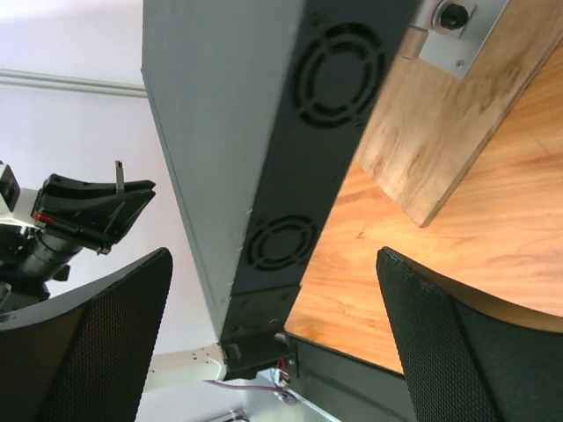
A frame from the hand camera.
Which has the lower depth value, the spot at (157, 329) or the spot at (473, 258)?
The spot at (157, 329) is closer.
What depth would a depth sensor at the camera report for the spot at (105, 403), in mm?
The depth is 92 millimeters.
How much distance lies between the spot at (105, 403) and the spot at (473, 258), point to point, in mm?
approx 398 millimeters
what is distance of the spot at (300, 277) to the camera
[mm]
188 millimeters.
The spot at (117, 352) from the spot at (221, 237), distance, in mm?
89 millimeters
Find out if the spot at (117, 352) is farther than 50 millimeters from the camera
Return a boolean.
True
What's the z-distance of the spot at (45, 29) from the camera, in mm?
The spot at (45, 29) sits about 762 millimeters away.
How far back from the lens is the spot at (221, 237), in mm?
It's about 183 millimeters away.
